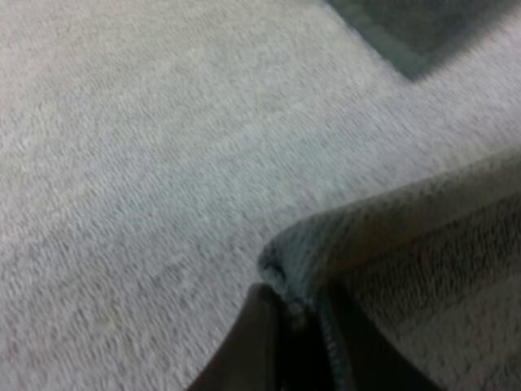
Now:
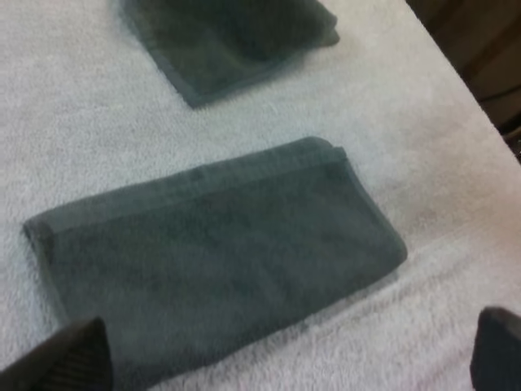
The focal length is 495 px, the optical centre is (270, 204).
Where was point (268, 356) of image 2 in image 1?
out of view
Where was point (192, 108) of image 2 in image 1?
[411, 80]
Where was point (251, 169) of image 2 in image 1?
out of view
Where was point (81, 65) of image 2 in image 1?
[236, 53]
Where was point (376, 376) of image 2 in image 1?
out of view
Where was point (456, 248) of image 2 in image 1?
out of view
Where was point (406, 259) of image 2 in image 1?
out of view
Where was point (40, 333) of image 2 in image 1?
out of view
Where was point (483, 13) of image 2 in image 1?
out of view
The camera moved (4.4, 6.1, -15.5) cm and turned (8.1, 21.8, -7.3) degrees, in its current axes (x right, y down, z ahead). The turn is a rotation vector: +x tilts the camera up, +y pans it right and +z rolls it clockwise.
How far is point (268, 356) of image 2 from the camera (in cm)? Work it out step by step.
Same point in image 1: out of view, so can't triangulate
Estimated depth ≈ 36.5 cm
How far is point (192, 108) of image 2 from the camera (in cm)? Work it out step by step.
Same point in image 1: (411, 80)
Lens distortion: small
Without the rotation = (411, 80) rotated by (-8.1, -21.8, 7.3) degrees = (227, 162)
Parallax in y = 162 − 108 = 54 px
Pixels from centre = 162 − 204 = -42 px
Depth = (focal length × move down − pixels from centre × move ahead) / parallax = (495 × 6.1 − (-42) × (-15.5)) / 54 = (3019.5 − 651) / 54 = 2368.5 / 54 = 43.9 cm
